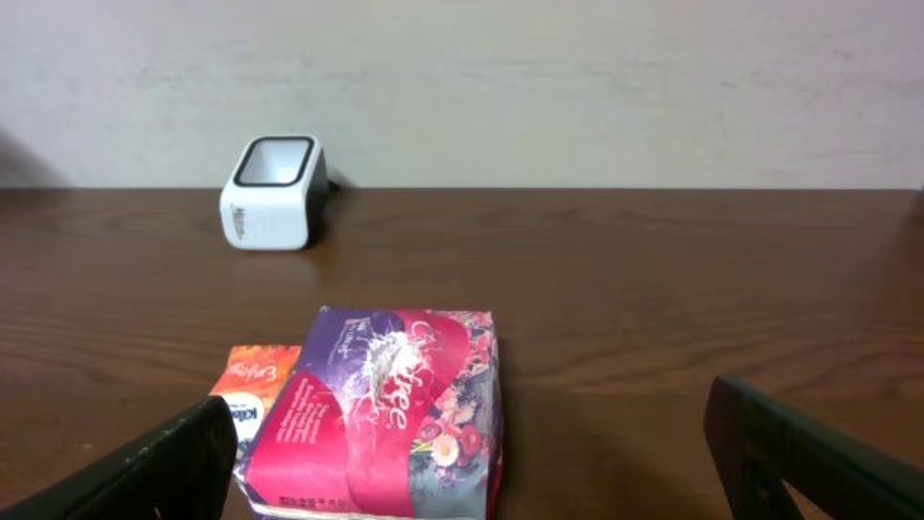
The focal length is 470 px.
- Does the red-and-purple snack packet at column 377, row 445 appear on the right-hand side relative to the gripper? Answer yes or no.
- No
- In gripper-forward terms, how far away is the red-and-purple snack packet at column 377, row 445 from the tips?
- Around 9.0 cm forward.
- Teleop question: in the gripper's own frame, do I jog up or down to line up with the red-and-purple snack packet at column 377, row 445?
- You'd move down.
